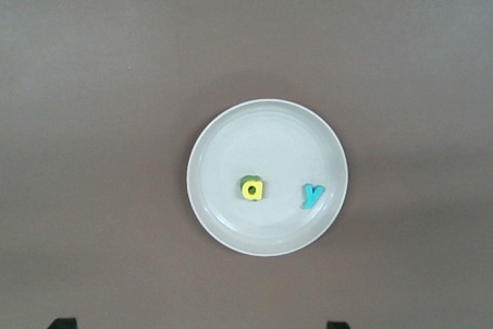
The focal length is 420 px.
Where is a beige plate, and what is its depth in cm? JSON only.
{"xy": [258, 232], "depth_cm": 55.2}
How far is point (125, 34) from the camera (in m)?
0.503
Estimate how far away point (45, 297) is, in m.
0.579
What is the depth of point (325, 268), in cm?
57.1
